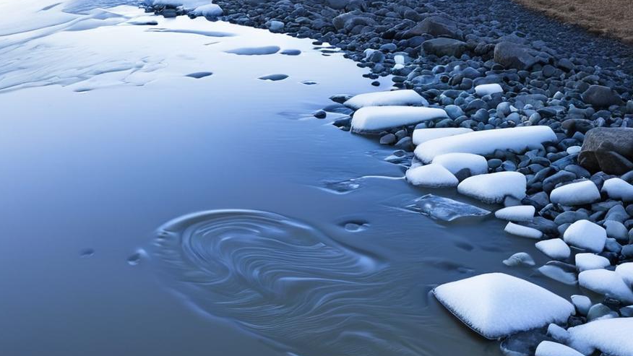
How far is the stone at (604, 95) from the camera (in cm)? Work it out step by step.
Opposite edges: (582, 97), (620, 97)
Physical size ≈ 28.6 cm
Size in the image = 620 − 582 = 38 px
Focal length ≈ 690 px
Depth = focal length × physical size ÷ size in the image = 690 × 28.6 ÷ 38 = 519.3 cm
